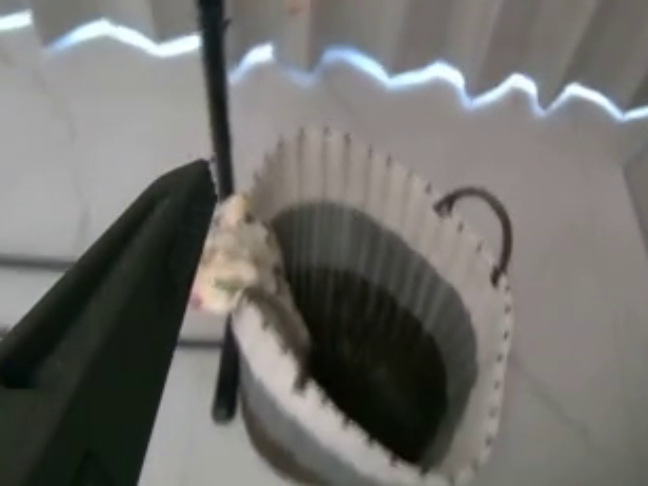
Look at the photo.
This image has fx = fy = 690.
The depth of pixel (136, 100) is 159 cm.
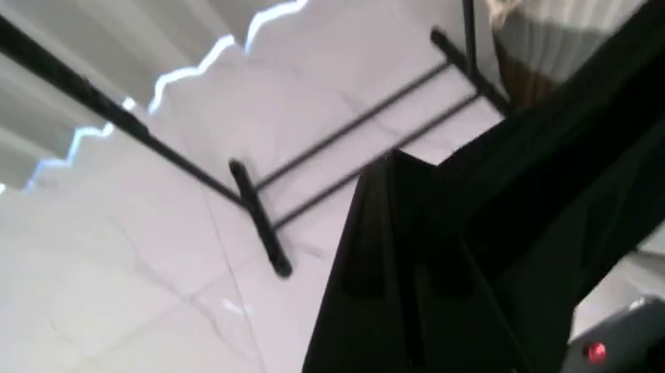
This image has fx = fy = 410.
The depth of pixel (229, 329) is 105 cm.
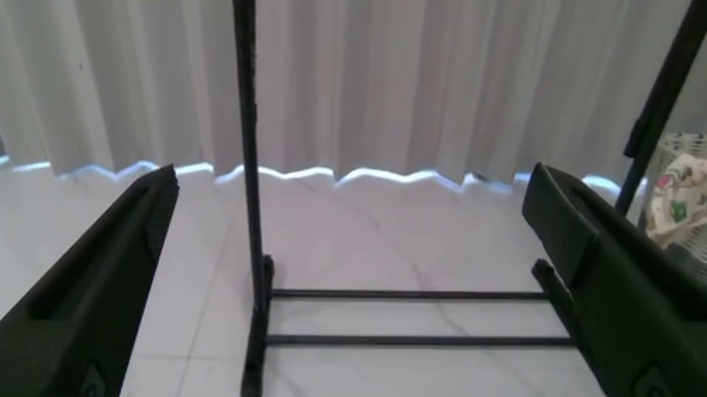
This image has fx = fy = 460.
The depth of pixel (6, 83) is 137 cm.
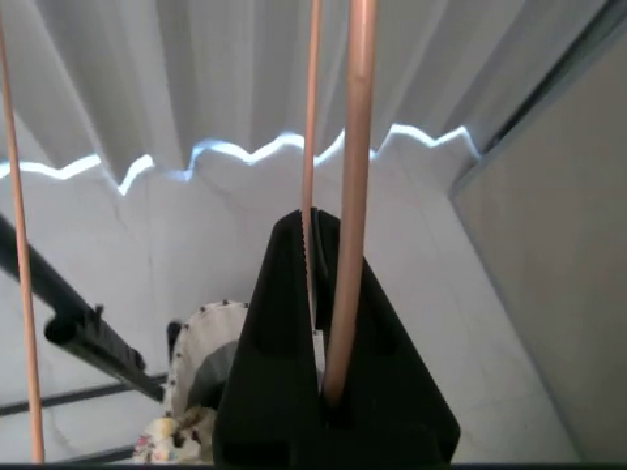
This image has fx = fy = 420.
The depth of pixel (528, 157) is 113 cm.
